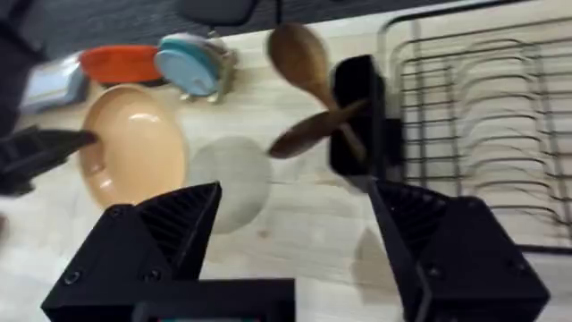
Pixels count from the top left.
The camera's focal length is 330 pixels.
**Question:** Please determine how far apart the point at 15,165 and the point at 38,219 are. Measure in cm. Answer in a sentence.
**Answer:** A straight line from the point at 15,165 to the point at 38,219 would be 42.6 centimetres long.

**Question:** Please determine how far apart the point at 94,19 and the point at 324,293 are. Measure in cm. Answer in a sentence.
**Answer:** A straight line from the point at 94,19 to the point at 324,293 would be 302.3 centimetres long.

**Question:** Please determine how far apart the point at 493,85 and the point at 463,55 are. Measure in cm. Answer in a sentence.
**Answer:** A straight line from the point at 493,85 to the point at 463,55 would be 6.5 centimetres long.

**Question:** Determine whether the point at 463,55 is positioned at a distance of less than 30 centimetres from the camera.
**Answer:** No.

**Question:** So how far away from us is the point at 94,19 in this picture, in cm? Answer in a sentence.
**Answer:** The point at 94,19 has a depth from the camera of 263.7 centimetres.

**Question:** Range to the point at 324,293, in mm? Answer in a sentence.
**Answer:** From the lens, the point at 324,293 is about 445 millimetres away.

